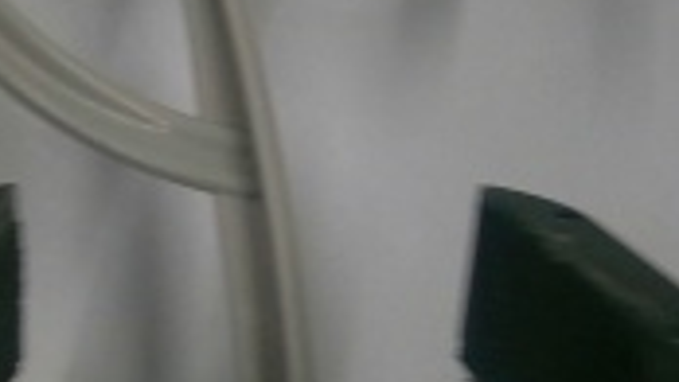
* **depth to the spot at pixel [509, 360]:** 93 mm.
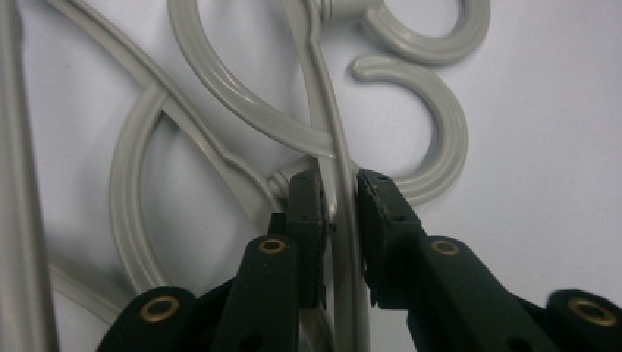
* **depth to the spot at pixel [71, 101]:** 132 mm.
